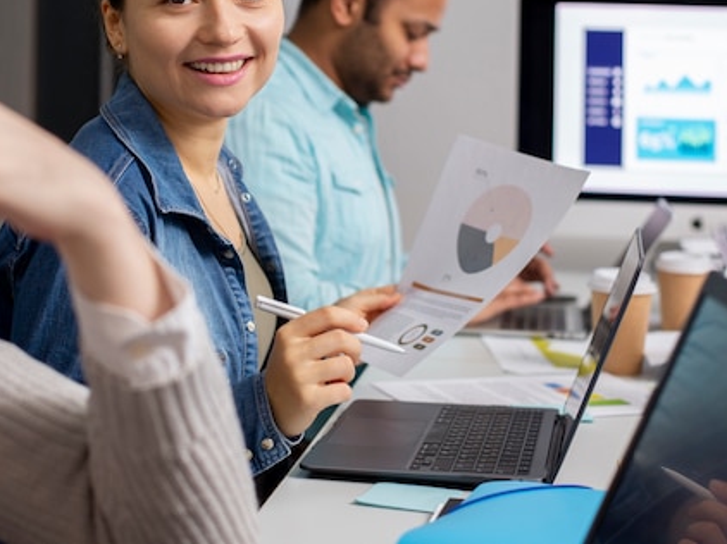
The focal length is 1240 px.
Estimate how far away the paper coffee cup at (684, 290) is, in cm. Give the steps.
Endpoints: (680, 250), (680, 330)
Physical span ≈ 12.9 cm
Apparent span = 330 − 250 = 80 px
Depth = focal length × physical span ÷ apparent span = 1240 × 12.9 ÷ 80 = 199.9 cm
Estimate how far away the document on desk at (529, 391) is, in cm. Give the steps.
Endpoints: (378, 391), (652, 388)
Physical span ≈ 35.6 cm
Apparent span = √((652 − 378)² + (391 − 388)²) = 274 px
Depth = focal length × physical span ÷ apparent span = 1240 × 35.6 ÷ 274 = 161.1 cm
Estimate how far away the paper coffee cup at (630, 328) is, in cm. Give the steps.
Endpoints: (642, 273), (624, 376)
Physical span ≈ 14.7 cm
Apparent span = √((642 − 624)² + (376 − 273)²) = 105 px
Depth = focal length × physical span ÷ apparent span = 1240 × 14.7 ÷ 105 = 173.6 cm
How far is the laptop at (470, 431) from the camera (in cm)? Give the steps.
Endpoints: (299, 466), (643, 261)
Physical span ≈ 42.0 cm
Apparent span = √((643 − 299)² + (466 − 261)²) = 400 px
Depth = focal length × physical span ÷ apparent span = 1240 × 42.0 ÷ 400 = 130.2 cm
